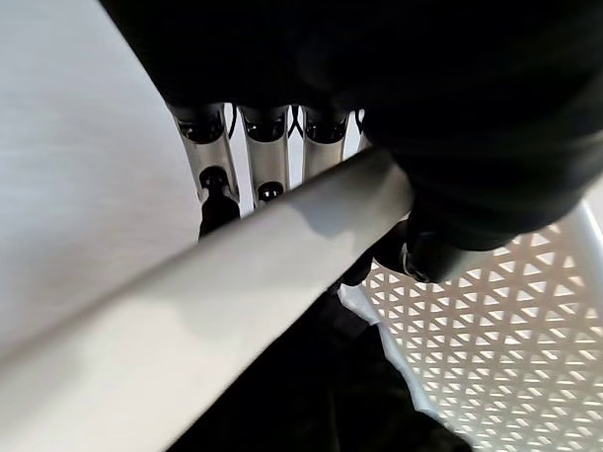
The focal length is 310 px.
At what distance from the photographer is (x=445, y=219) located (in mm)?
62

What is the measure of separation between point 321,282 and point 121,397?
0.038 m

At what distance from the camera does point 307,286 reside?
6.2 cm

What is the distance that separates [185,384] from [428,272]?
6.5cm

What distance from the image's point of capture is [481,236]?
62 mm

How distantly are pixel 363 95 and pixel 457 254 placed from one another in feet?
0.145

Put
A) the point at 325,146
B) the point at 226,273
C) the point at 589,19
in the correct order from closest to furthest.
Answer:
1. the point at 589,19
2. the point at 226,273
3. the point at 325,146

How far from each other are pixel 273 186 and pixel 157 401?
0.105 metres

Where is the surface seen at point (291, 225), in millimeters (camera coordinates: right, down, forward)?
(-2, 0, 61)

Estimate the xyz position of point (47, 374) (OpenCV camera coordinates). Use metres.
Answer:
(-0.034, 0.020, 0.041)

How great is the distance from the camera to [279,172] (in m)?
0.139

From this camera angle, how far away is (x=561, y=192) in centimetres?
4.9

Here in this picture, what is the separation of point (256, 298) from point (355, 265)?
44 millimetres

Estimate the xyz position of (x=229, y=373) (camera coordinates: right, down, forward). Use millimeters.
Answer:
(-13, 26, 54)

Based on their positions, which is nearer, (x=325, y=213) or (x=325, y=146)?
(x=325, y=213)

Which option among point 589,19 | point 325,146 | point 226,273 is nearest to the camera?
point 589,19

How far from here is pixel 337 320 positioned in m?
0.073

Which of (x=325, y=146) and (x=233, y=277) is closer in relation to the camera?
(x=233, y=277)

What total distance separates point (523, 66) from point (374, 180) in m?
0.036

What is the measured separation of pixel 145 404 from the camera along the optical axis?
46mm

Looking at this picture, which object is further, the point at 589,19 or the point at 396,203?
the point at 396,203

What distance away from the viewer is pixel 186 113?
0.091 metres

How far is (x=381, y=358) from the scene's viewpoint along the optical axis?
6.6 cm
